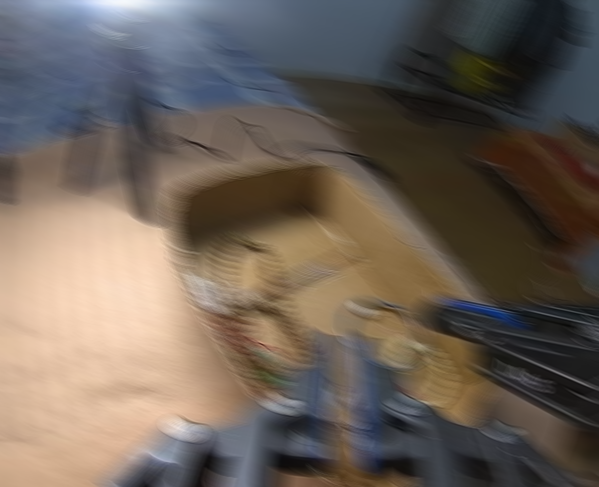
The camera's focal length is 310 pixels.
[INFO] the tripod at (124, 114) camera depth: 24.5 cm
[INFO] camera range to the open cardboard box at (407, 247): 26.6 cm
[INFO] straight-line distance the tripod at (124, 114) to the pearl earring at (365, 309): 28.9 cm
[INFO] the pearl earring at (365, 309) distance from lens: 27.1 cm
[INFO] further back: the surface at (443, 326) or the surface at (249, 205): the surface at (249, 205)
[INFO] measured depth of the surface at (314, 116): 54.6 cm
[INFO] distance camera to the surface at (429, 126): 162.5 cm
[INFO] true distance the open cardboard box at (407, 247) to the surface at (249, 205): 15.2 cm
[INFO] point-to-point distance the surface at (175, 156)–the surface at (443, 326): 35.7 cm
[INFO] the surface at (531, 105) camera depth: 205.2 cm
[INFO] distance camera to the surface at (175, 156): 37.2 cm
